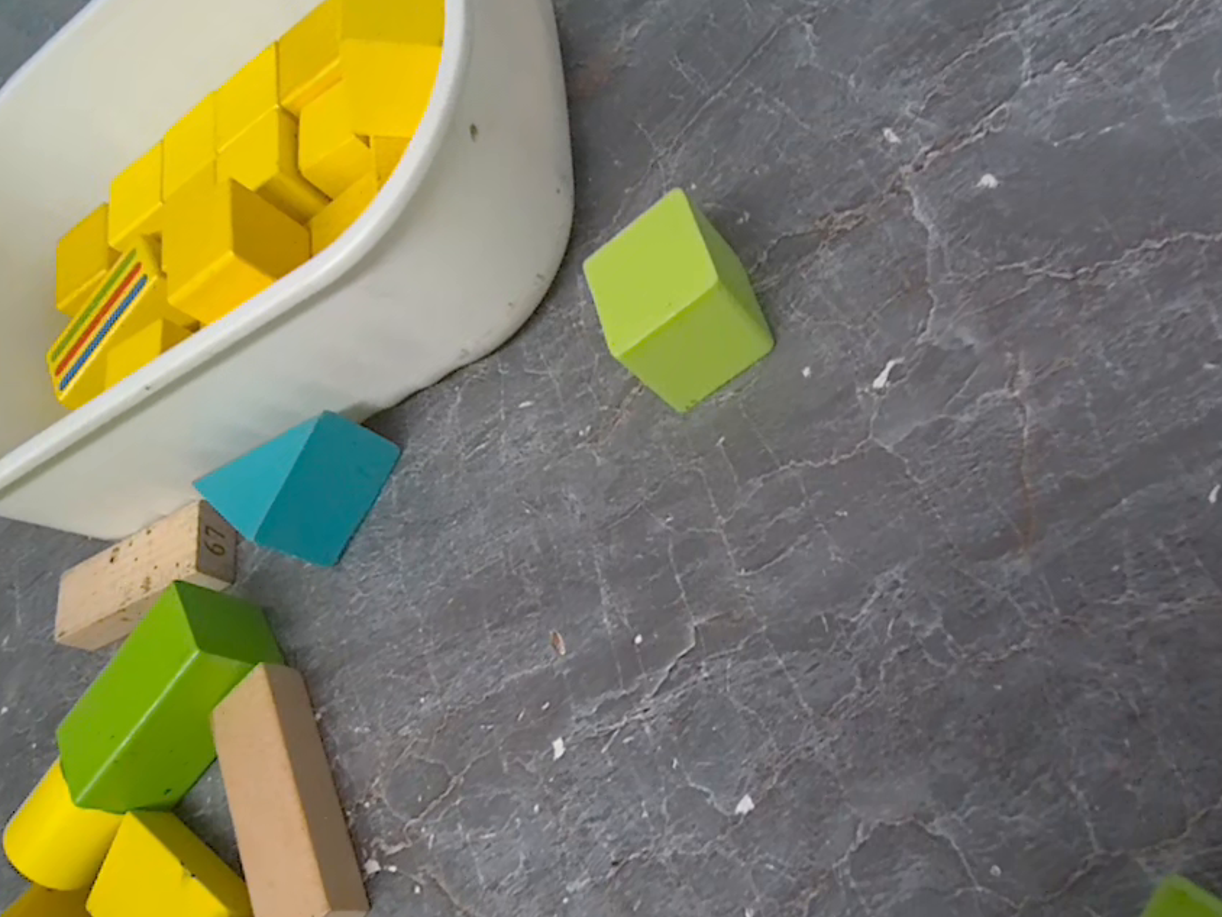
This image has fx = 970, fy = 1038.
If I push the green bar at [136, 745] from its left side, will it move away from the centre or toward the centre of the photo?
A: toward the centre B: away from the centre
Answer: A
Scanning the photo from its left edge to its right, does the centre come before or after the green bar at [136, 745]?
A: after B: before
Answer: A
